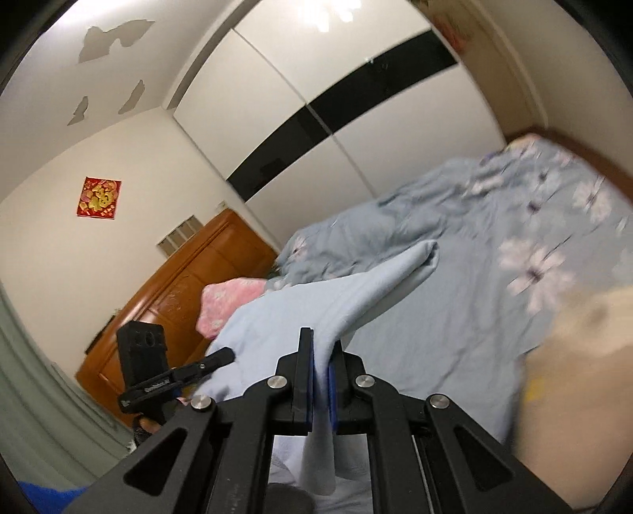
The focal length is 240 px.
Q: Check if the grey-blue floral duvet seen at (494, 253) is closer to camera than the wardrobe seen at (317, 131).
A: yes
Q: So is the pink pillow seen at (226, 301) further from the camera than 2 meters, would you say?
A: no
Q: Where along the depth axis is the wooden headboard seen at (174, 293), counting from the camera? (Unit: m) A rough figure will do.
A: ~1.3 meters
